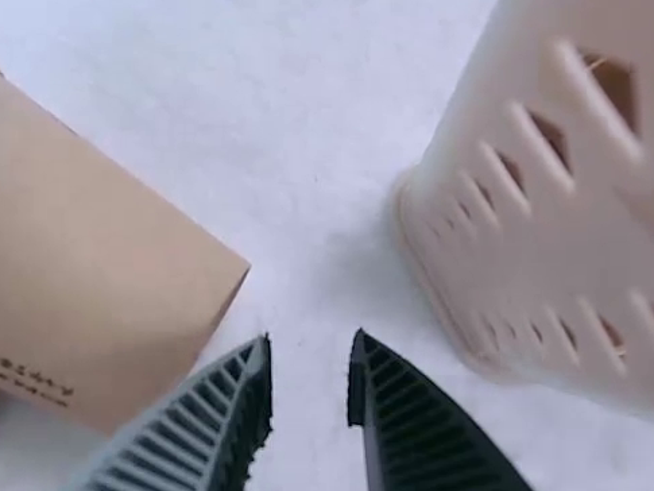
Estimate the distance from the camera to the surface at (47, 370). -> about 4.9 in
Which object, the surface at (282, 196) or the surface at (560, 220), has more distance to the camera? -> the surface at (282, 196)
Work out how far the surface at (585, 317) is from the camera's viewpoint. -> about 4.0 in
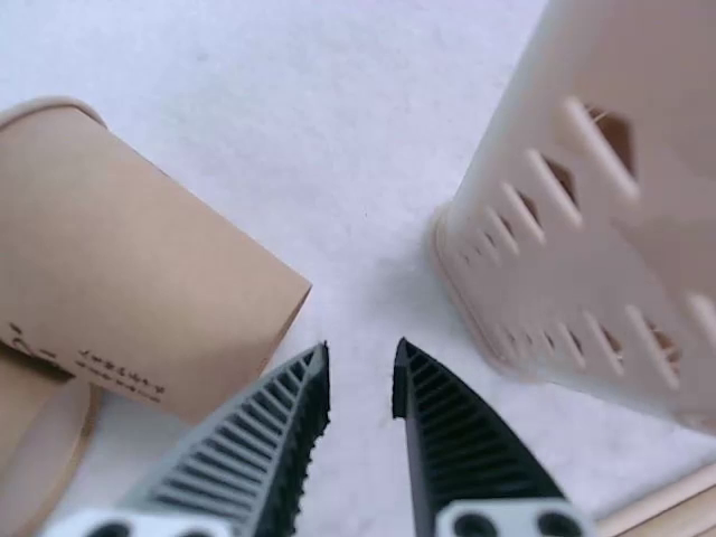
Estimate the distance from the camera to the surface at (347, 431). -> about 6.8 in
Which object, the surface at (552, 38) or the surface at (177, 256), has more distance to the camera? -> the surface at (177, 256)
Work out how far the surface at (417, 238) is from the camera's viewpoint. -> about 7.1 in
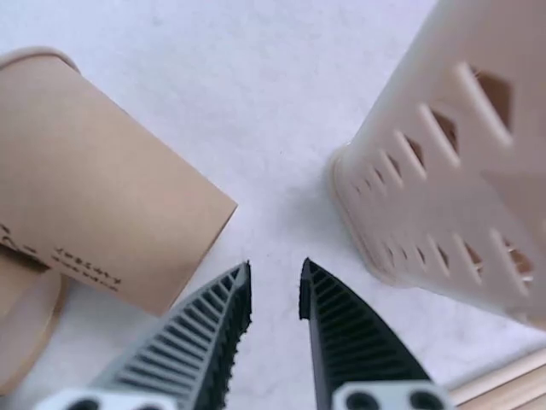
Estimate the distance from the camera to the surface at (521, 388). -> about 6.5 in
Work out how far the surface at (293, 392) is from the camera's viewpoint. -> about 6.7 in
